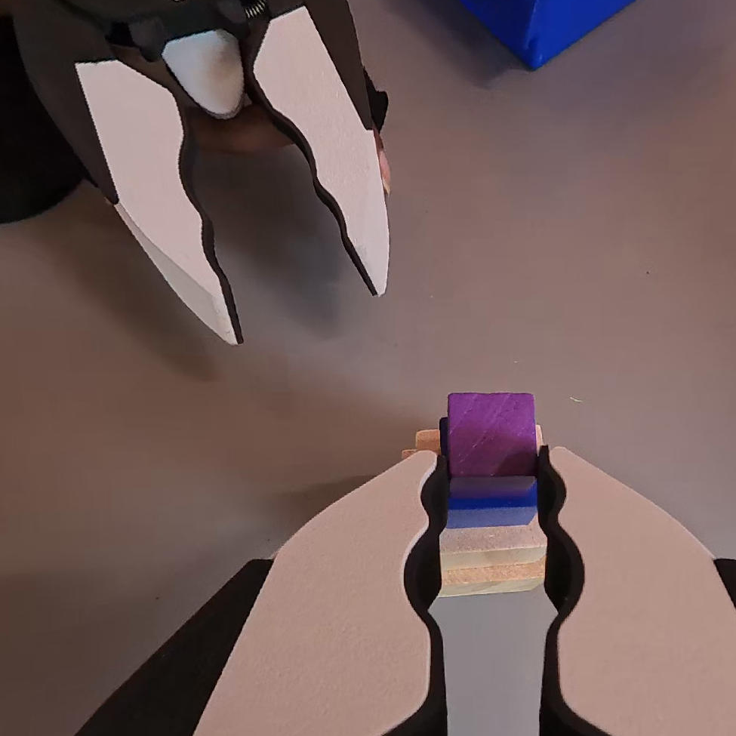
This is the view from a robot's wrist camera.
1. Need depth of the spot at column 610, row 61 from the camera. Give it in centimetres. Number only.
36.1
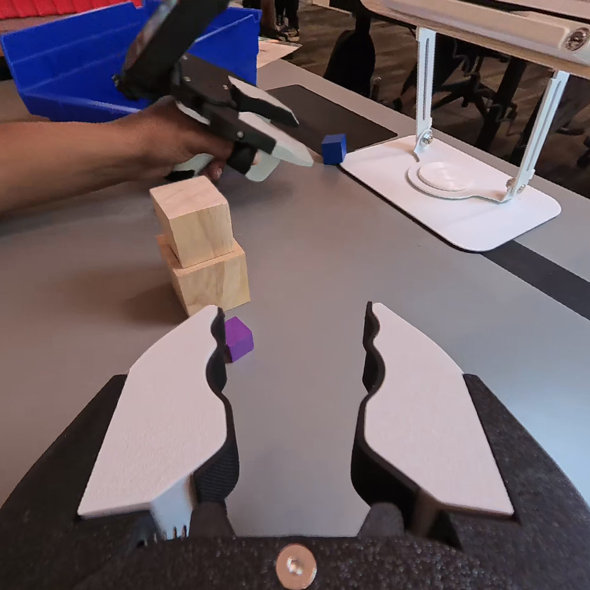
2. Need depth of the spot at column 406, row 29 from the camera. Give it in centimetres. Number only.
437.7
